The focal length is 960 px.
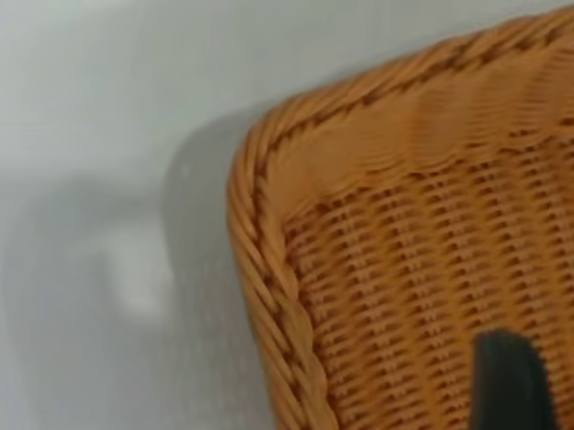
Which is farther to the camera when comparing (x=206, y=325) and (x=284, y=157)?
(x=206, y=325)

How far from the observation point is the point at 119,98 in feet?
1.277

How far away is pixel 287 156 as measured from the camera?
0.316 metres

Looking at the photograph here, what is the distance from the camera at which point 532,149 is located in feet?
1.381

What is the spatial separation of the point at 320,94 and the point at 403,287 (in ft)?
0.388

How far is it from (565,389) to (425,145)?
5.07 inches

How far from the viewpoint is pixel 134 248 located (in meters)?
0.389

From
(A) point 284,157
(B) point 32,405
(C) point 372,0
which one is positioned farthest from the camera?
(C) point 372,0

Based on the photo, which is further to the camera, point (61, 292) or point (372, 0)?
point (372, 0)

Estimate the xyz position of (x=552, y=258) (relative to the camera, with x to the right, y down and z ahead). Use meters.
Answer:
(0.117, 0.019, 0.417)

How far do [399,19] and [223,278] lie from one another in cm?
13.8

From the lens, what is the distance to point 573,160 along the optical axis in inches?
16.69

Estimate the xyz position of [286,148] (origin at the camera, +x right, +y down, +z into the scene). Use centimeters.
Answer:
(0.0, -2.2, 30.9)

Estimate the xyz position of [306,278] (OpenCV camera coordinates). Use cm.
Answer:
(0.8, 2.6, 39.0)

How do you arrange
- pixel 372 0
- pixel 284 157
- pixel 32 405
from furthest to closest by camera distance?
pixel 372 0, pixel 32 405, pixel 284 157

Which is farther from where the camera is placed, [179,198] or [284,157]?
[179,198]

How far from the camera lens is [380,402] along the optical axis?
395 millimetres

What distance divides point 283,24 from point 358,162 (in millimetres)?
72

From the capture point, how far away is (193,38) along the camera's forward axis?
397mm

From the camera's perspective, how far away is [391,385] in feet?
1.301

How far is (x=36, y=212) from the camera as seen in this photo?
14.96 inches

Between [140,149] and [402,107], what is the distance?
112 millimetres

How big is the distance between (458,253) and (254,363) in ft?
0.319
